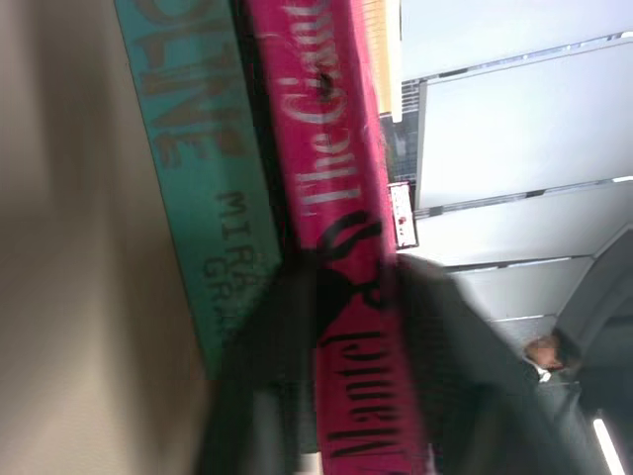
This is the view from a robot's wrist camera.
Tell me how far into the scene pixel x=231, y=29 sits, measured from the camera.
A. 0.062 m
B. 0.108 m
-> B
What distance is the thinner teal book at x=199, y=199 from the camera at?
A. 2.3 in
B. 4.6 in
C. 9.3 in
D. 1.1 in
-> B
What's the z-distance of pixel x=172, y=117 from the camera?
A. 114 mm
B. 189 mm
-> A
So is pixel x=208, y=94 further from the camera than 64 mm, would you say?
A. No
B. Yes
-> B
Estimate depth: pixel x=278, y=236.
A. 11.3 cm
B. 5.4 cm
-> A
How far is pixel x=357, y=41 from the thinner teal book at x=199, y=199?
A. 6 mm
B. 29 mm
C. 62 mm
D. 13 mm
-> C
